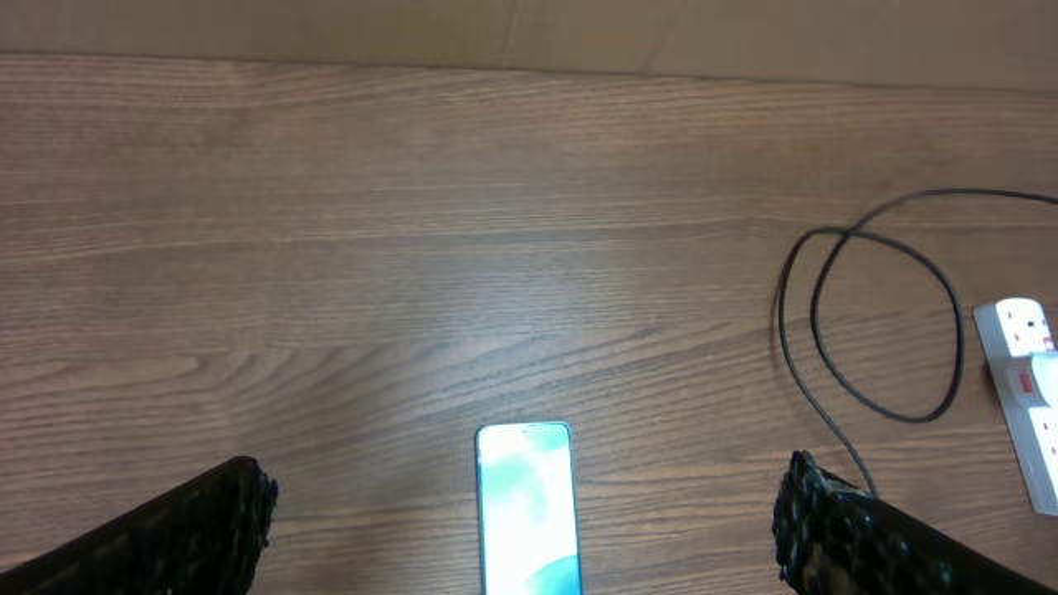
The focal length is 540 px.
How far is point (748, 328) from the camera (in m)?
0.502
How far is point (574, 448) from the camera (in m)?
0.444
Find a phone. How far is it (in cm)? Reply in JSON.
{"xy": [526, 493], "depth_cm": 42.3}
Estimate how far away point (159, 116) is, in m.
0.440
